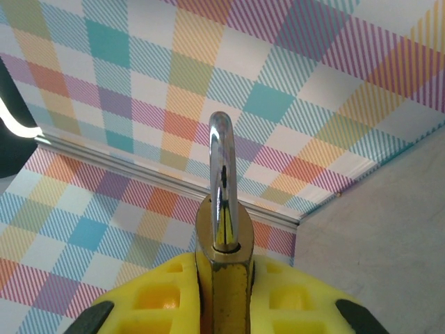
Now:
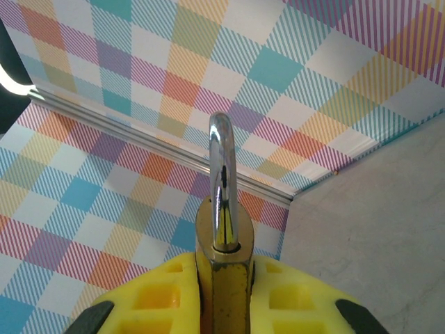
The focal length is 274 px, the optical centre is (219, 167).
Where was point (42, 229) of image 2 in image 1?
[50, 273]
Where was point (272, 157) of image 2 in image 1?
[275, 183]
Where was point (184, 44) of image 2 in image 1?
[181, 85]
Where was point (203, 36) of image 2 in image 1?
[198, 77]
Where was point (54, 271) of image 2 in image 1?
[63, 316]
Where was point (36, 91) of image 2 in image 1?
[42, 136]
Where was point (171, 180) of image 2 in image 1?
[176, 213]
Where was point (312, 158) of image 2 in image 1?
[314, 182]
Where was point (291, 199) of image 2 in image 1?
[297, 223]
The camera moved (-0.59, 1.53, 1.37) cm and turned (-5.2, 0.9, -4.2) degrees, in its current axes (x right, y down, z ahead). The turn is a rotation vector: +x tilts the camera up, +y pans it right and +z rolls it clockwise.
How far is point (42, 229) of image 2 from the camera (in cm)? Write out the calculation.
Same point in image 1: (50, 273)
Lens distortion: small
Corrected for the turn = (50, 273) rotated by (5.2, -0.9, 4.2) degrees = (43, 234)
Shift in y = 234 − 229 = 5 px, too small to triangulate
Depth by eye ≈ 75.9 cm
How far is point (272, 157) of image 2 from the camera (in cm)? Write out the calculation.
Same point in image 1: (275, 183)
Lens distortion: small
Corrected for the turn = (275, 183) rotated by (5.2, -0.9, 4.2) degrees = (270, 162)
Shift in y = 162 − 157 = 5 px, too small to triangulate
Depth by eye ≈ 82.5 cm
